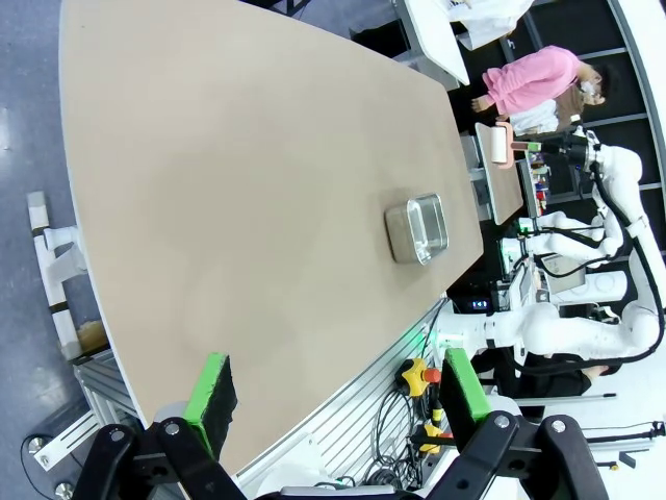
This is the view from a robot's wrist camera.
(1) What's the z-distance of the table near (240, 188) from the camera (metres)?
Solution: 0.44
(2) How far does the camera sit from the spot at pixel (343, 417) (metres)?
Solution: 0.76
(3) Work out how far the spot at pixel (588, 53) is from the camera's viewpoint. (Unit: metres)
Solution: 2.95
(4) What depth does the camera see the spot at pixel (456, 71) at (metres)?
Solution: 1.44
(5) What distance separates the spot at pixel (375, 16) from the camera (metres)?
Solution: 2.78
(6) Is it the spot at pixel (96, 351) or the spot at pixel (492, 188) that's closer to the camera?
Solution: spot at pixel (96, 351)
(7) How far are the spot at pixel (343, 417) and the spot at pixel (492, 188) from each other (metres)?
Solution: 1.71
